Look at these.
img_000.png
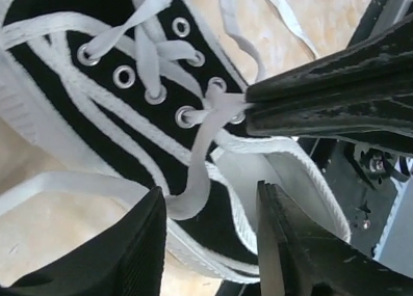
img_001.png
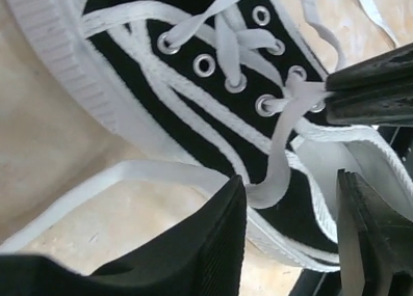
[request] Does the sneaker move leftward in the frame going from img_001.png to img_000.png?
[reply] yes
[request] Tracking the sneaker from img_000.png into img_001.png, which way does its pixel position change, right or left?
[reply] right
